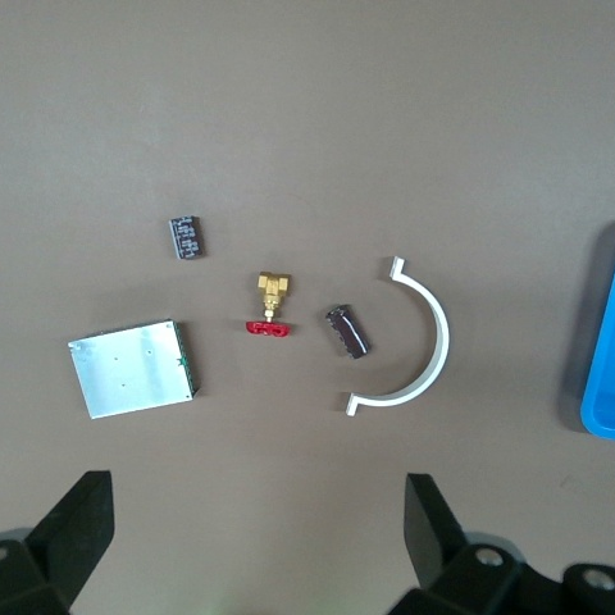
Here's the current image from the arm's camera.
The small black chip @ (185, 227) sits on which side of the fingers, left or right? Left, I think.
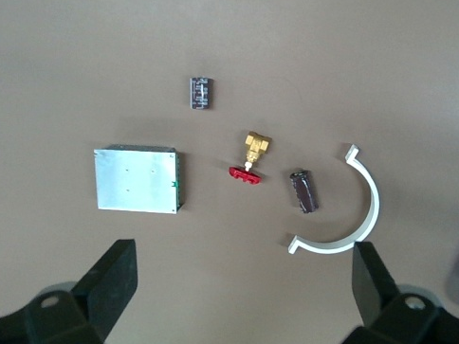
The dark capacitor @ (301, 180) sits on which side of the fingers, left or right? Right, I think.
